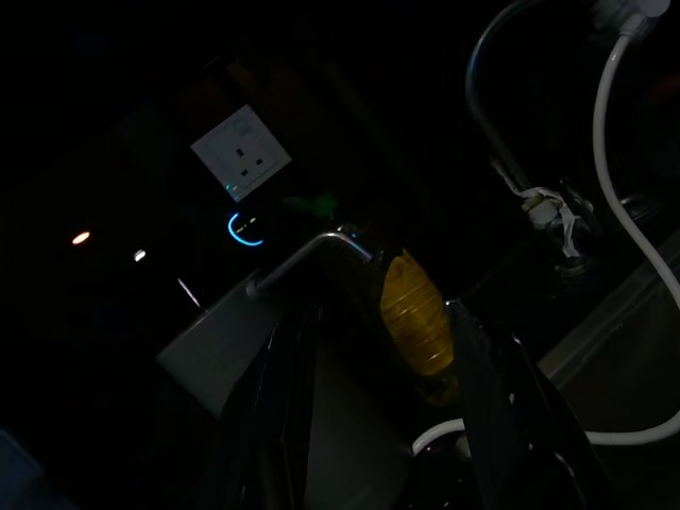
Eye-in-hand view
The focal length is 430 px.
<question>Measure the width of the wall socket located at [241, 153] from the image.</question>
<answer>About 8.1 cm.</answer>
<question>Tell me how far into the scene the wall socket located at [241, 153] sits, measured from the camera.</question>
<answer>About 49.5 cm.</answer>
